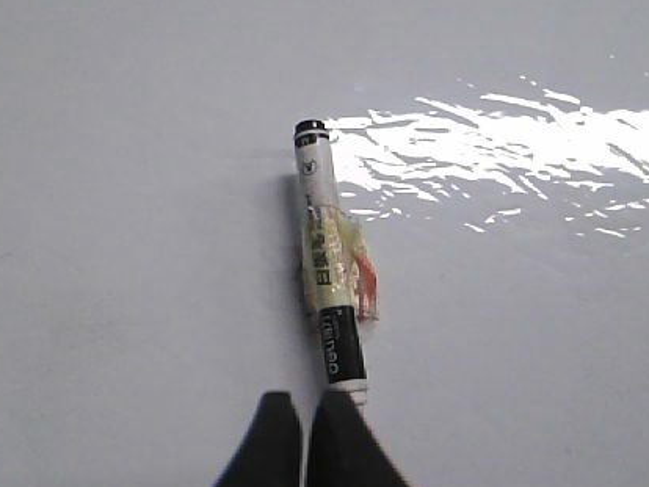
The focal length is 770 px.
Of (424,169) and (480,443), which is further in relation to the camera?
(424,169)

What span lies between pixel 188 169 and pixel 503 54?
0.16m

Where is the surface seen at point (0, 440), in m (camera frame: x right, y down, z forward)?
(-0.119, 0.073, 0.285)

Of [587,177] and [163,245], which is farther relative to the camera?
[587,177]

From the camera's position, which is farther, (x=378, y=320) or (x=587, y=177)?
(x=587, y=177)

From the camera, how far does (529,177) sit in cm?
34.3

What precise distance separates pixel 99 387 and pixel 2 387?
0.118ft

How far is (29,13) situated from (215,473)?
223 mm

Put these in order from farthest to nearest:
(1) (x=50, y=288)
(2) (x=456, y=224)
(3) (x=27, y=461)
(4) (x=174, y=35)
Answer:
(4) (x=174, y=35), (2) (x=456, y=224), (1) (x=50, y=288), (3) (x=27, y=461)

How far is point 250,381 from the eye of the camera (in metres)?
0.30

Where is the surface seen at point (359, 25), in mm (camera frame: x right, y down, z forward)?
(17, -103, 365)

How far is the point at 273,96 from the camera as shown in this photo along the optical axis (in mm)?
348

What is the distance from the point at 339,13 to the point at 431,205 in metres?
0.11

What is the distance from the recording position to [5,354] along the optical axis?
0.30 metres

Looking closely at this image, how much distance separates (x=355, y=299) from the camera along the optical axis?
29.7 cm

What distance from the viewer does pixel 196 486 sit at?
11.24 inches

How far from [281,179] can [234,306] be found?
6.0 centimetres

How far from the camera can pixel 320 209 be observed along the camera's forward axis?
0.30m

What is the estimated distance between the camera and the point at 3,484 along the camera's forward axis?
11.02 inches

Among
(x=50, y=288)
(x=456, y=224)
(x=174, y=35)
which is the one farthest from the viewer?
(x=174, y=35)

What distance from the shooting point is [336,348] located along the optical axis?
0.937 ft

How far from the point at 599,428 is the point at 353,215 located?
128 millimetres

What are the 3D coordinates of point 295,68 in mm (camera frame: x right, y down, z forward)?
(-13, -81, 354)
